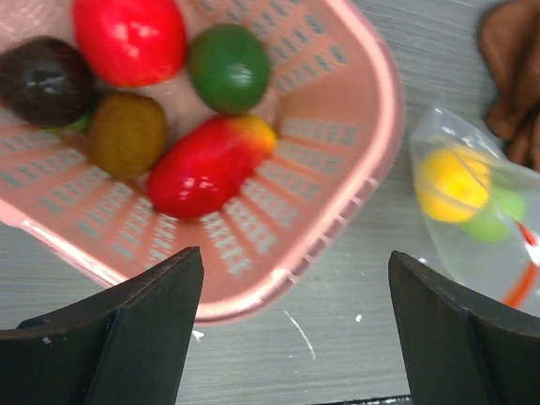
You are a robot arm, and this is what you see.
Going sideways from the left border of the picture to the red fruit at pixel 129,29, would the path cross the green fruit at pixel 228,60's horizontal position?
No

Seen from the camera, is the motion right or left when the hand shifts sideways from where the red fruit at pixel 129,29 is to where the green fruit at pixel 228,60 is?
Right

